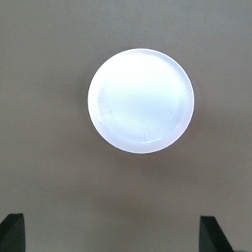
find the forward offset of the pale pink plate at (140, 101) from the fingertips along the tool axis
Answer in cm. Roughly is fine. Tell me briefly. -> That'd be 38 centimeters.
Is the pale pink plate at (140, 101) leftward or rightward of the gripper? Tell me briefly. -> Hmm, right.
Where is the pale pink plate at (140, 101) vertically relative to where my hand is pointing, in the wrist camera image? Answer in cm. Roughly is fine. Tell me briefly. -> Nudge it 4 centimeters up.
